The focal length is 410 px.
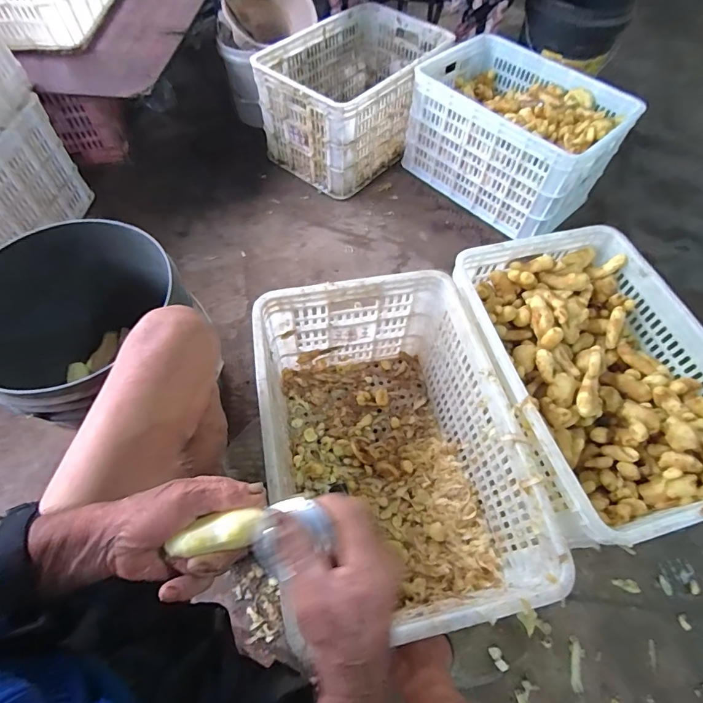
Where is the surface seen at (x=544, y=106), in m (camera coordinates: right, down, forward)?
(0.534, -0.676, 1.127)

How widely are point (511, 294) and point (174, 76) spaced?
5.273ft

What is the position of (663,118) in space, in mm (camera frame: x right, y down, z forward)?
(1241, -926, 1625)

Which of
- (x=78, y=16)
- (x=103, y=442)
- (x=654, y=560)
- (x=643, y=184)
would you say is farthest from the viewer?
(x=643, y=184)

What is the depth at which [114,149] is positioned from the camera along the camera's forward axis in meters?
1.314

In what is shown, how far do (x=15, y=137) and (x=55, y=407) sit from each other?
0.814 metres

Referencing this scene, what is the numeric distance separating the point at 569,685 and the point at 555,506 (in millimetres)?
320

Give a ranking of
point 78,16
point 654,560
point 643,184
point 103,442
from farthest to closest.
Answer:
point 643,184 → point 78,16 → point 654,560 → point 103,442

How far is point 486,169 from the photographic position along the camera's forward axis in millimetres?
1146

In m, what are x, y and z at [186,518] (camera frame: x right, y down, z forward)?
(-0.129, 0.130, 0.319)

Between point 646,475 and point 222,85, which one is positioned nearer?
point 646,475

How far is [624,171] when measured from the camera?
1416mm

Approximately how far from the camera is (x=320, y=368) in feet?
3.048

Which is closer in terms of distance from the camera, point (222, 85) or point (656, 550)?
point (656, 550)

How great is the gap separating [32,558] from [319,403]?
617mm

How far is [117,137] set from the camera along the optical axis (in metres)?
1.319

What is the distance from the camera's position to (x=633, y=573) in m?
0.763

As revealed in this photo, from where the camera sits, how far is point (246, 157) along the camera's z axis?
1.389 m

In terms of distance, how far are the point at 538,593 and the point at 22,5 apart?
5.410 ft

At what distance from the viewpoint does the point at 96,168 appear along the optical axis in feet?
4.398

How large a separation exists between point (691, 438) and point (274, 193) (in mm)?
1184

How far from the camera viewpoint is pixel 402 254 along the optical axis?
115.5 centimetres

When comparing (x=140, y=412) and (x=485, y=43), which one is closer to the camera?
(x=140, y=412)
